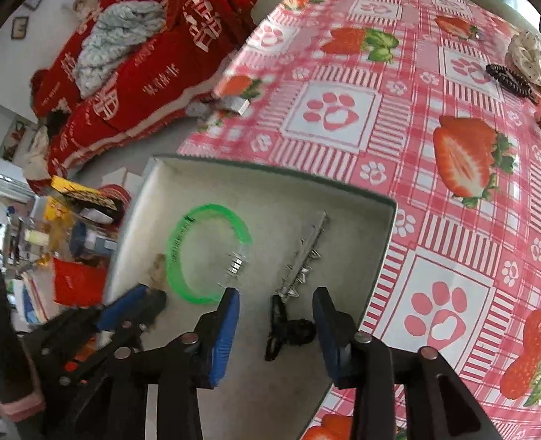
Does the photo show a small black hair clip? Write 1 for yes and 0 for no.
1
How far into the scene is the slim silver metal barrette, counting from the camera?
14.2 cm
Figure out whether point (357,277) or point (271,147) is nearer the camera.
point (357,277)
